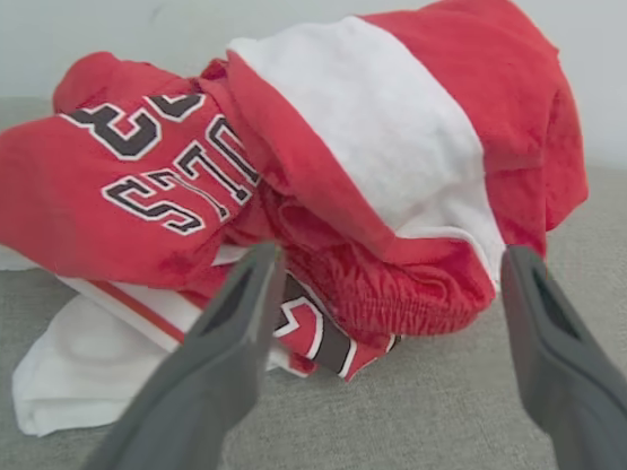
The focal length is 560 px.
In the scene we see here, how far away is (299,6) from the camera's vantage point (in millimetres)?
456

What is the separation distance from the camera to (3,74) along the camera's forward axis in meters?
0.454

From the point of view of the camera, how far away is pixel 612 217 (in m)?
0.373

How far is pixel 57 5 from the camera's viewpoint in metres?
0.426

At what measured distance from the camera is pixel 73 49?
450 millimetres

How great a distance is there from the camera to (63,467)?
0.177 metres

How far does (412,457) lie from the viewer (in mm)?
191

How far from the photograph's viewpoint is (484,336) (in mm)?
238

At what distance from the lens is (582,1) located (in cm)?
49.3
